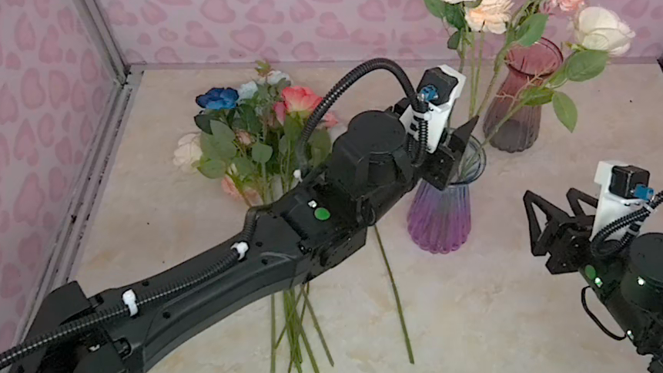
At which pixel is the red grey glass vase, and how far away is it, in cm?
(511, 124), 104.0 cm
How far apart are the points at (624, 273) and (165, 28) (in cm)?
98.1
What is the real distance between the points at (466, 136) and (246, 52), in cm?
72.4
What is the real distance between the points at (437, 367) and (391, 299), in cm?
12.0
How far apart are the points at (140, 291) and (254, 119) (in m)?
0.630
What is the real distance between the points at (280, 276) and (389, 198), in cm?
14.2
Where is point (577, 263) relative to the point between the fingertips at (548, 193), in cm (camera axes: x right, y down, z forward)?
0.7, 7.0, -8.2
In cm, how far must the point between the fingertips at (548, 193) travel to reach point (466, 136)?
16.9
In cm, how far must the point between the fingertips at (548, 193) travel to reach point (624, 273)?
17.8
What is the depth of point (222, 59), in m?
1.264
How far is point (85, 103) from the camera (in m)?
1.151
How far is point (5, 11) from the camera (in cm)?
90.2
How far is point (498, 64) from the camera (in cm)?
77.3
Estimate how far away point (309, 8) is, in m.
1.163
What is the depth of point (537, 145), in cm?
108.5
